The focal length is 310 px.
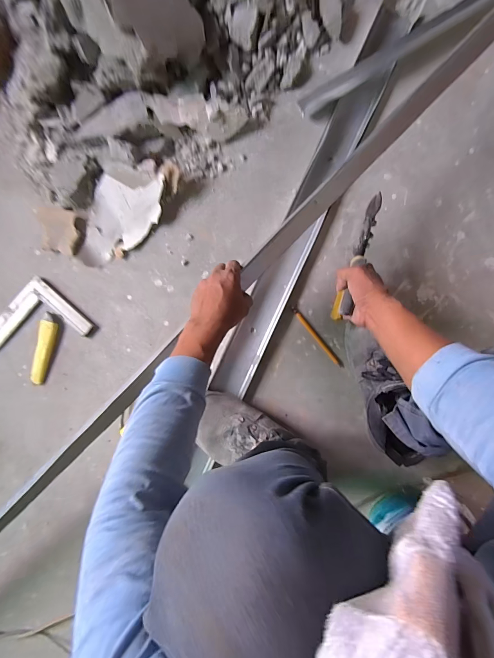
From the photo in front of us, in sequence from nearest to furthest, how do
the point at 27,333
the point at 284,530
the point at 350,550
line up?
the point at 284,530 < the point at 350,550 < the point at 27,333

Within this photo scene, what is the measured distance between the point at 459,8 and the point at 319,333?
2.234 ft

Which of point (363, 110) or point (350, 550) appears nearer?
point (350, 550)

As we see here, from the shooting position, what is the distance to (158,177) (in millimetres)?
617

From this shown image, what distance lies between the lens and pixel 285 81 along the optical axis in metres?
0.635

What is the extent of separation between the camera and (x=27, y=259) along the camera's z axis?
0.675 metres

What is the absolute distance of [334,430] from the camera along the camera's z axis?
0.653 meters

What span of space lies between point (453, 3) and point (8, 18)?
906mm

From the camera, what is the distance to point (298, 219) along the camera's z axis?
1.737 ft

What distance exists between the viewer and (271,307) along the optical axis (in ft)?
2.192

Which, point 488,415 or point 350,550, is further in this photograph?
point 488,415

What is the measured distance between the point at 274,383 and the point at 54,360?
481 millimetres

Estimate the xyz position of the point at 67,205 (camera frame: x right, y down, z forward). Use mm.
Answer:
(-377, -258, 655)

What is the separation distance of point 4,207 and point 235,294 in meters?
0.570

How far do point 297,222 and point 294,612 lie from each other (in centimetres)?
49.7

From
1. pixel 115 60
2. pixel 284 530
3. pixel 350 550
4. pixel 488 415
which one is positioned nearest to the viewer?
pixel 284 530

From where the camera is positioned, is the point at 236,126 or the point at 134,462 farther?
the point at 236,126

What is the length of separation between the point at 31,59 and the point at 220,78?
14.74 inches

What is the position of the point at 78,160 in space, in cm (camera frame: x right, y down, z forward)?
(-34.0, -34.2, 63.1)

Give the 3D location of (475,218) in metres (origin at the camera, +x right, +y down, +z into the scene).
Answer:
(0.462, -0.224, 0.631)

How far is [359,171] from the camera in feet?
1.689

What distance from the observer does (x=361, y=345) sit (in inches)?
23.53

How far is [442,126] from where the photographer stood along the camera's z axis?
24.58 inches
